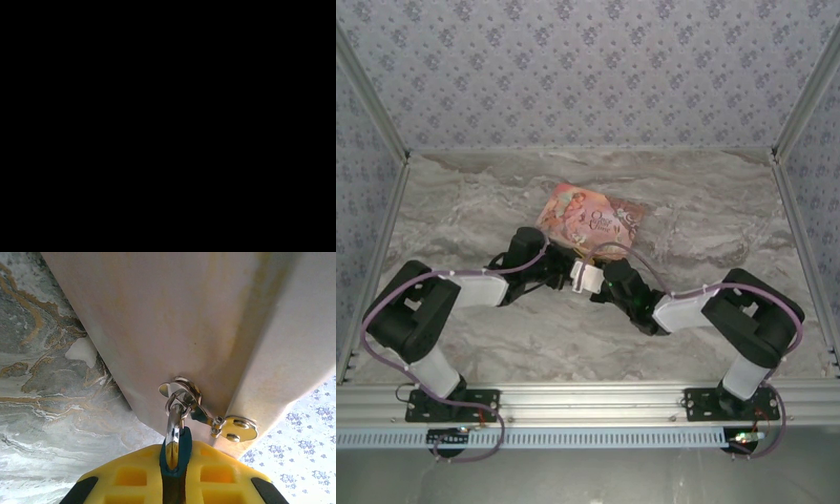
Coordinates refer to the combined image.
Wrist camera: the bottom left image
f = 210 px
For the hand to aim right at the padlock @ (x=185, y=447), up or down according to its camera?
Up
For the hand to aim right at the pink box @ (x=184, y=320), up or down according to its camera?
Up
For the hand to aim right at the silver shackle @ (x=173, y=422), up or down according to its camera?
Up
